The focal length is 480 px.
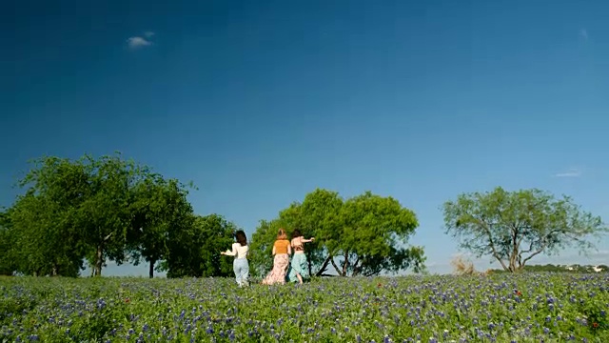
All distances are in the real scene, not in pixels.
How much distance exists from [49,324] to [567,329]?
29.2ft

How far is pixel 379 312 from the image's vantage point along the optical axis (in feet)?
28.5

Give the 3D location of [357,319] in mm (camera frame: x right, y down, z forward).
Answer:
(904, 2533, 8188)

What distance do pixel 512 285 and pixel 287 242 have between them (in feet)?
34.5

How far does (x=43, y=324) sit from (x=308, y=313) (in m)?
5.07

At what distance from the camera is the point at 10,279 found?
28.3m

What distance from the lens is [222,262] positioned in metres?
65.3

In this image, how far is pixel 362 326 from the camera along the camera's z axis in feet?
24.9

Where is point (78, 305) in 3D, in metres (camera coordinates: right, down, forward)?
(-5.24, 3.10, 11.10)

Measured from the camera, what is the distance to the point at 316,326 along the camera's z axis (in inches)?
313

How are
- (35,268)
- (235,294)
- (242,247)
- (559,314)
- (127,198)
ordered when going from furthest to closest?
(35,268) → (127,198) → (242,247) → (235,294) → (559,314)

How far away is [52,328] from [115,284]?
11.4m

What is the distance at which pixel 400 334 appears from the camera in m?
7.28

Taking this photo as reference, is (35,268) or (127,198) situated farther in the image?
(35,268)

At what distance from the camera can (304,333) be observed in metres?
7.51

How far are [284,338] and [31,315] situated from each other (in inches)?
249

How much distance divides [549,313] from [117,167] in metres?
42.6

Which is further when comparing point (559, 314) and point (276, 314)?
point (276, 314)

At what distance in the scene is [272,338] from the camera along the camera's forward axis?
7332mm

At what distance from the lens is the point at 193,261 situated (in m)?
62.5

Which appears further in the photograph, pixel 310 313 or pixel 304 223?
pixel 304 223

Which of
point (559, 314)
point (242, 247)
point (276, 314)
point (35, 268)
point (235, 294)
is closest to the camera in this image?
point (559, 314)

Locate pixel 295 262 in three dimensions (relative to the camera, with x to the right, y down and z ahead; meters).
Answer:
(-0.39, 3.92, 20.66)
